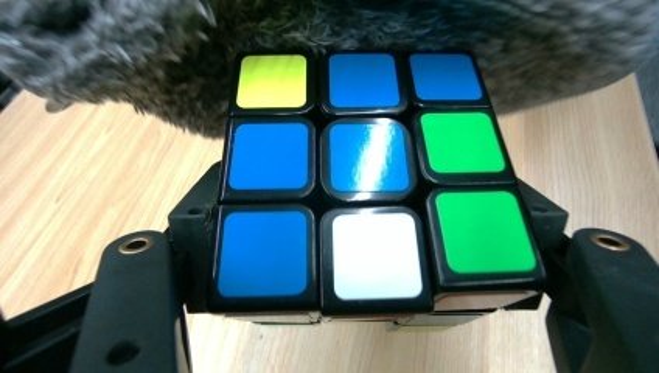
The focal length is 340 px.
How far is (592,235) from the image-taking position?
7.1cm

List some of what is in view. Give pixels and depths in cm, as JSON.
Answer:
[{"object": "cube", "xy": [372, 176], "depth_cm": 7.3}]

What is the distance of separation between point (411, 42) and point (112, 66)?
2.94 inches

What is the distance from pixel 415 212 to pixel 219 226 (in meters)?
0.041

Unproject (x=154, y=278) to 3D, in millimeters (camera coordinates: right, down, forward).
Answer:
(-32, 17, 62)

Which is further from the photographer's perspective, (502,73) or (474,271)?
(502,73)

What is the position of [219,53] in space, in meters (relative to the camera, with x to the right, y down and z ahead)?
(-0.028, -0.034, 0.086)

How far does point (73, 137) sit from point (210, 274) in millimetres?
353

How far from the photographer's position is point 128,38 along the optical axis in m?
0.080

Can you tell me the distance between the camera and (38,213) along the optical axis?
11.02 inches

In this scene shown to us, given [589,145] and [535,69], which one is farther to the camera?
[589,145]

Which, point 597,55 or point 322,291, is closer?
point 322,291

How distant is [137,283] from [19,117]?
0.450m

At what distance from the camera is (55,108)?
0.362 m

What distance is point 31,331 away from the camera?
63 mm

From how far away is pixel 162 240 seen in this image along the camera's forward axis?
74 mm

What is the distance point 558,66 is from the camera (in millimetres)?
91

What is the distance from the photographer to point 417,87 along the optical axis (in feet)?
0.266
